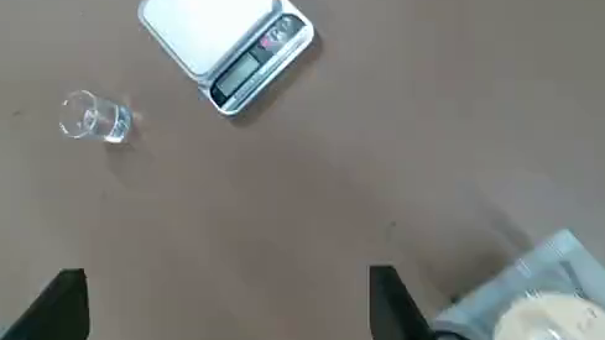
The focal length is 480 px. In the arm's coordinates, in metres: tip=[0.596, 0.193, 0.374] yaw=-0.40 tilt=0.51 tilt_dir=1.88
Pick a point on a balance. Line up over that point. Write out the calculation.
Balance: pixel (219, 22)
Spot straight below the gripper: (377, 242)
Gap right in the image ≈ -0.163 m
Gap up in the image ≈ 0.255 m
Image right, in the arm's axes = (cos(yaw), sin(yaw)) = (cos(-0.40), sin(-0.40)) = (0.921, -0.389)
Image up, in the arm's axes = (-sin(yaw), cos(yaw)) = (0.389, 0.921)
Move = gap right * image right + gap up * image up = -0.163 * (0.921, -0.389) + 0.255 * (0.389, 0.921) = (-0.051, 0.298) m
Target = tip + move = (0.596, 0.193) + (-0.051, 0.298) = (0.545, 0.491) m
Length of the move = sqrt((-0.051)^2 + 0.298^2) = 0.302 m
Lined up already (within 0.02 m)? 0.302 >= 0.02, so no
